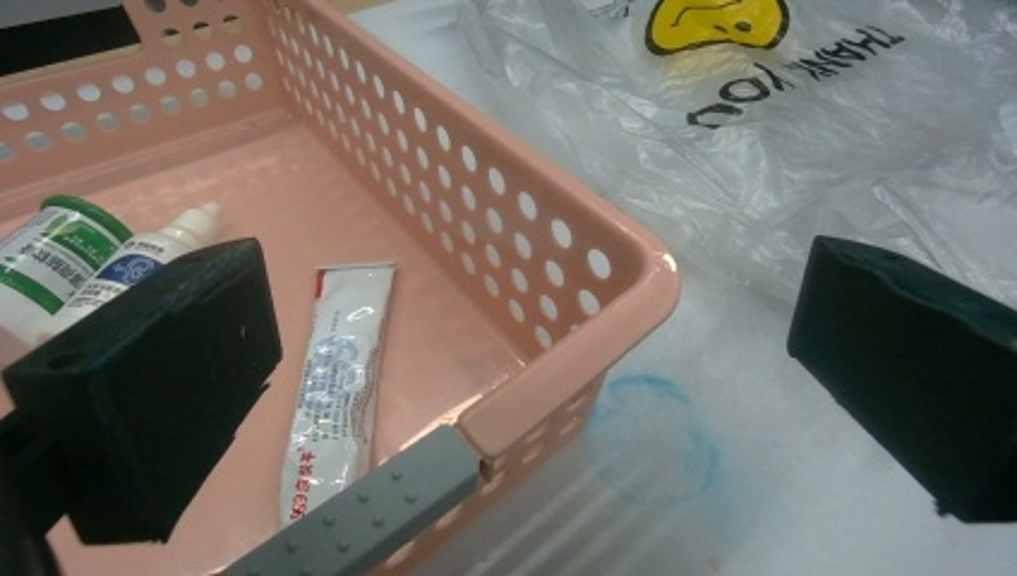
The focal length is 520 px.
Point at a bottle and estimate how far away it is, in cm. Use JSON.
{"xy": [149, 248], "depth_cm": 19.3}
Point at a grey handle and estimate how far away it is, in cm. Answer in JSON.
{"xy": [351, 534], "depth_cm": 8.0}
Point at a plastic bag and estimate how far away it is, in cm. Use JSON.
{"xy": [771, 123], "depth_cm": 31.3}
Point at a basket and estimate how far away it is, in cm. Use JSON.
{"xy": [262, 114], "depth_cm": 30.6}
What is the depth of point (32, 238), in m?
0.184
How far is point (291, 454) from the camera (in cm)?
16.0
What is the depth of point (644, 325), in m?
0.109
